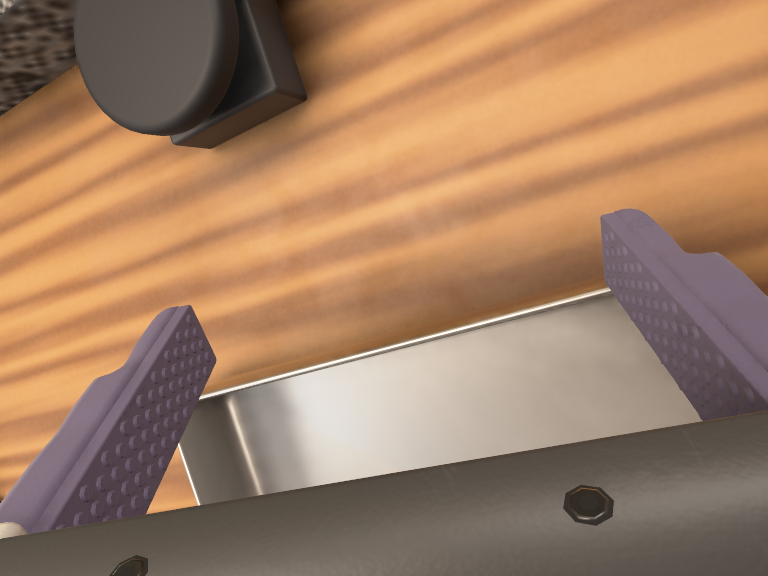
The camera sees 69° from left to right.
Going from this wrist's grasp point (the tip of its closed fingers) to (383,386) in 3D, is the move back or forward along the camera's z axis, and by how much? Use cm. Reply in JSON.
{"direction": "forward", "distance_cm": 8.5}

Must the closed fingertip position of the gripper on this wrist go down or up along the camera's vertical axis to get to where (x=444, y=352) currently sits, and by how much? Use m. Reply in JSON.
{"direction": "down", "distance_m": 0.025}

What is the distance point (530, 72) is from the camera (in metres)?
0.198

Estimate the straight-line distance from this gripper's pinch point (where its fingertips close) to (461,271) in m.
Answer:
0.073

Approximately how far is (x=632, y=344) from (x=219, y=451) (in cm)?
18.6

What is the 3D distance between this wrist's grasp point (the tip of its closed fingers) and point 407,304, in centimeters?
7.8

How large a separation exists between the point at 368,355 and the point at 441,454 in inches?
2.42

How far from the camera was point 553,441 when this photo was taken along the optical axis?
21.3 cm

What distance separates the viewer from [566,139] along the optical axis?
0.197 meters

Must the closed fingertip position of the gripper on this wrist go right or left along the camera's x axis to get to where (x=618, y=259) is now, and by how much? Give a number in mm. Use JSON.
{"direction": "right", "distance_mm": 53}

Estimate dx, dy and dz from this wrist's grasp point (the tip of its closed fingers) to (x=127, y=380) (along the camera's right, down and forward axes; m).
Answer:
(-0.060, 0.019, -0.027)

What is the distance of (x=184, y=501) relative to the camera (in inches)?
11.72

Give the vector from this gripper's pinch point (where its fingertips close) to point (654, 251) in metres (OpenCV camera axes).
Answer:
(0.055, -0.009, -0.034)

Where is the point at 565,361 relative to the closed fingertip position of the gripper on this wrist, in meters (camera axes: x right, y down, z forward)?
(0.064, 0.026, 0.054)

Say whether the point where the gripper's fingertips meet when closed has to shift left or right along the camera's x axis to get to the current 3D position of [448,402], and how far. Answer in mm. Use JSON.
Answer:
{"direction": "right", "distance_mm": 23}

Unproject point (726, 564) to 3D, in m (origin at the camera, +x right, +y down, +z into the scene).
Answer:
(0.029, 0.024, 0.048)

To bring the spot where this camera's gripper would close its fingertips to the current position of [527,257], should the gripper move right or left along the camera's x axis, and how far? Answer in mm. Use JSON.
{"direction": "right", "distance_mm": 51}

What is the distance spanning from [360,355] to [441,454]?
62mm

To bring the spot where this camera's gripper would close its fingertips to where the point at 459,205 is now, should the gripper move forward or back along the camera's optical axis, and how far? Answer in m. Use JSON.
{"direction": "forward", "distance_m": 0.063}

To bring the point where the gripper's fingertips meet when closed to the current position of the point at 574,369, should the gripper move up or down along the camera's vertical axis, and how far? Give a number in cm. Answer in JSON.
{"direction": "down", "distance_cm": 2.9}
